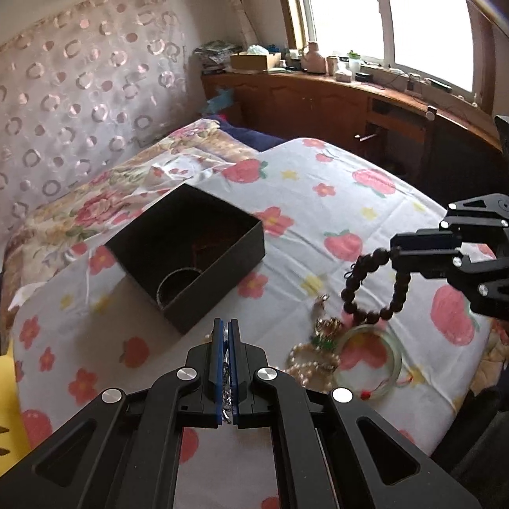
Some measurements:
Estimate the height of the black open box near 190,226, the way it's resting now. 5.7 cm
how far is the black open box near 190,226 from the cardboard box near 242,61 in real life 177.0 cm
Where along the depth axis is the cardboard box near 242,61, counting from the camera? 129.7 cm
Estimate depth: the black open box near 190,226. 31.6 cm
